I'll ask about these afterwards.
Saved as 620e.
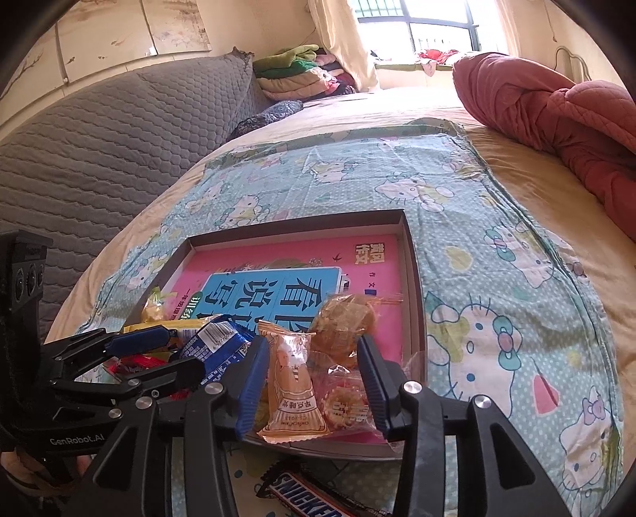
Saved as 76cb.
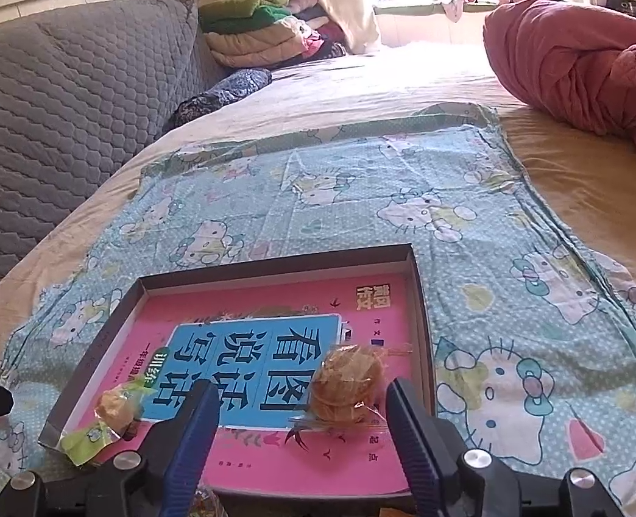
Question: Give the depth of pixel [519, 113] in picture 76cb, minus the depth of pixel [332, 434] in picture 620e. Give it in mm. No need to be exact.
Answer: 543 millimetres

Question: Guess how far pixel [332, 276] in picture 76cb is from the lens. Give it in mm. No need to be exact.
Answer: 364 millimetres

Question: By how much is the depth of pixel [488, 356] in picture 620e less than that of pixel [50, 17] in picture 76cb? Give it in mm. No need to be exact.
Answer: 596 millimetres

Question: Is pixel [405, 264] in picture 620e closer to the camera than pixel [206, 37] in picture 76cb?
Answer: Yes

